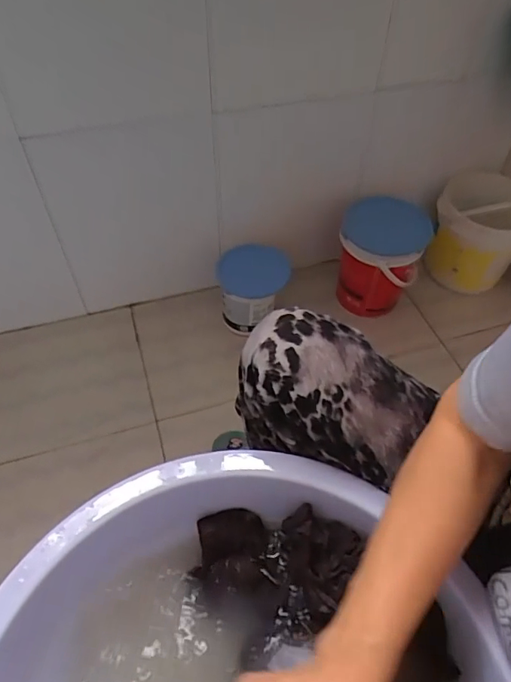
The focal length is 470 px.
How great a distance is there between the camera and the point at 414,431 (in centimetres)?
40.5

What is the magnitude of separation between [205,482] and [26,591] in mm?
167

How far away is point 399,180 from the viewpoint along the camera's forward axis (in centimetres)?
107.6

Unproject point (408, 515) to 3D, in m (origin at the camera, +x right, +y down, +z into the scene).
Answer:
(0.107, 0.123, 0.331)

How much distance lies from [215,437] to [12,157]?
577mm

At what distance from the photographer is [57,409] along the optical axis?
89.7cm

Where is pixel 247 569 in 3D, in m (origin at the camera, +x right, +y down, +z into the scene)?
(-0.008, 0.217, 0.448)

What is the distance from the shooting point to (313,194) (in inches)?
45.99

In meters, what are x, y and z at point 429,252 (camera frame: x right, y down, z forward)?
(0.375, -0.191, 1.017)

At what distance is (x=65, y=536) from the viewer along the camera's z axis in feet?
1.34

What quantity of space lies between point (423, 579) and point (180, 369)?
0.70 meters

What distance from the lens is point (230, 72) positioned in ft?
2.42

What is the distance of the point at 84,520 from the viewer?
415 millimetres

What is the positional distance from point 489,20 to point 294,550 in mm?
825

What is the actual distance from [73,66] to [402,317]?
30.50 inches

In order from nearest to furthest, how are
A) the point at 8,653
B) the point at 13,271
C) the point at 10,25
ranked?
the point at 8,653 → the point at 10,25 → the point at 13,271

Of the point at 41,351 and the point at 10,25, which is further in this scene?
the point at 41,351

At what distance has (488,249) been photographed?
1.00 metres

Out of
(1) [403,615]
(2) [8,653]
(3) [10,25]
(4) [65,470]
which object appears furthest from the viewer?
(4) [65,470]

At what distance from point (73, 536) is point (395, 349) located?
778mm

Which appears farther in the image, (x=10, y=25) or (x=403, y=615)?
(x=10, y=25)

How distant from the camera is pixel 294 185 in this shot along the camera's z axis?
3.701 ft

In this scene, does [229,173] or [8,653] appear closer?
[8,653]
